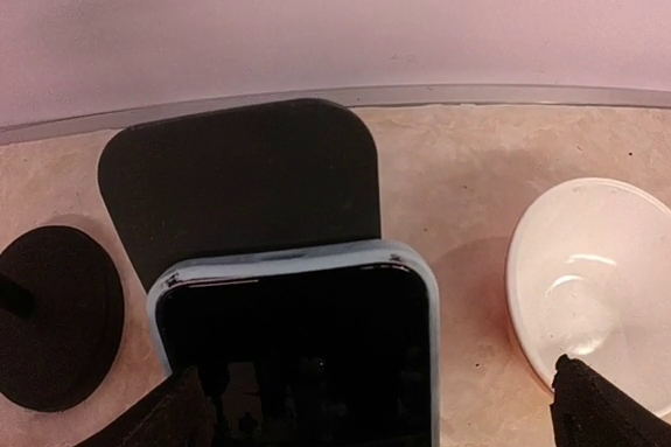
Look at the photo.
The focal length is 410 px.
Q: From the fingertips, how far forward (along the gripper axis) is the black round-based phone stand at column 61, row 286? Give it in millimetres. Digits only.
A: 72
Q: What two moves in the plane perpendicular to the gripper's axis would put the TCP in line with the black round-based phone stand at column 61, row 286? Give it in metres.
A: 0.172 left and 0.039 down
